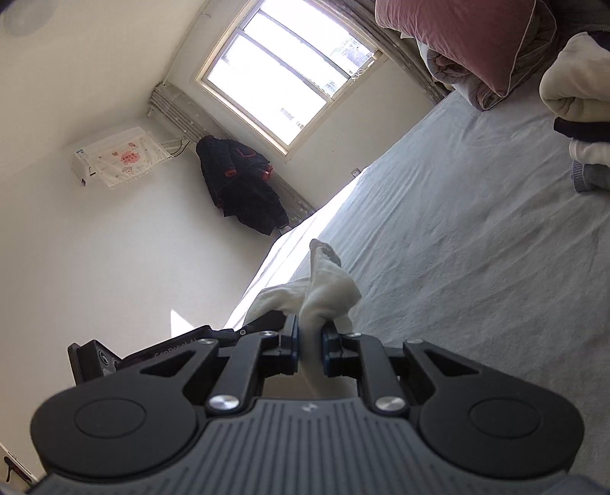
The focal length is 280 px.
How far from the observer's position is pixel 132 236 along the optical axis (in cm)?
191.8

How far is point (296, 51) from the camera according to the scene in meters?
2.17

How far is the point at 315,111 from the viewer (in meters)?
2.46

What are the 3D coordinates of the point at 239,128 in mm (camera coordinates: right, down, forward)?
(-691, -1259, 2640)

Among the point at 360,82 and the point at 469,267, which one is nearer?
the point at 469,267

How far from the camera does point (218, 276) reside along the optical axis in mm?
2266

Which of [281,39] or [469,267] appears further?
[281,39]

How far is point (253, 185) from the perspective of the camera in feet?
8.27

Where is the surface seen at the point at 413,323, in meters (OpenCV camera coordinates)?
(0.145, 0.097, 0.363)

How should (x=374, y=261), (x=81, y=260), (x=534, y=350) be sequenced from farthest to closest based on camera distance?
(x=81, y=260) > (x=374, y=261) > (x=534, y=350)

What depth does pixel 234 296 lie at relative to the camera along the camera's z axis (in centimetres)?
226.9

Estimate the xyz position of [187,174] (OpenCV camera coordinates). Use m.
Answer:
(-1.201, -0.783, 2.609)

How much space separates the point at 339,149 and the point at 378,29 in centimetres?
117.0

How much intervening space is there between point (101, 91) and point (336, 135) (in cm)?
218.8

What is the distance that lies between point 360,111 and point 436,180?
193.3 cm

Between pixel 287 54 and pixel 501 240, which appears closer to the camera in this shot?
pixel 501 240

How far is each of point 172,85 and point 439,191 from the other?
308.6 centimetres

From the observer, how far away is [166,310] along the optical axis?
1.83 m

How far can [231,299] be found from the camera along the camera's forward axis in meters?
2.23

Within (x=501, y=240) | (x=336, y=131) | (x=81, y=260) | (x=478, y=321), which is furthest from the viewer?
(x=336, y=131)

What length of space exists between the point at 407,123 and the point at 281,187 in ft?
4.49

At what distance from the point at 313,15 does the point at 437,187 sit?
2430 millimetres

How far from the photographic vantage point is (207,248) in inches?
92.20
